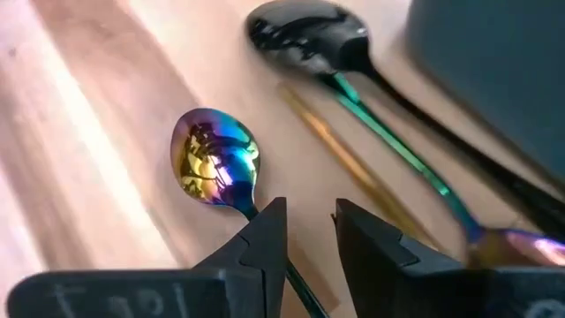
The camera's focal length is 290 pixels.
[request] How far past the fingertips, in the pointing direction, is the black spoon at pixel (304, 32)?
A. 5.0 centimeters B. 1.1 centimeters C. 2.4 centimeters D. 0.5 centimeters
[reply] A. 5.0 centimeters
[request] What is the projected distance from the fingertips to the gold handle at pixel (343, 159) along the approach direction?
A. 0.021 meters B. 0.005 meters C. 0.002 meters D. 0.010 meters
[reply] A. 0.021 meters
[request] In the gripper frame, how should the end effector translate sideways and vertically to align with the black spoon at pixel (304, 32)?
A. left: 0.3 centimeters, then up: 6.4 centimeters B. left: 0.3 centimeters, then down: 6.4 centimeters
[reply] A. left: 0.3 centimeters, then up: 6.4 centimeters
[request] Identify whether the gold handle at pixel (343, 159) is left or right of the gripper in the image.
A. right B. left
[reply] A. right
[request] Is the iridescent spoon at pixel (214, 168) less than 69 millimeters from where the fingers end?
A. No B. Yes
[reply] B. Yes
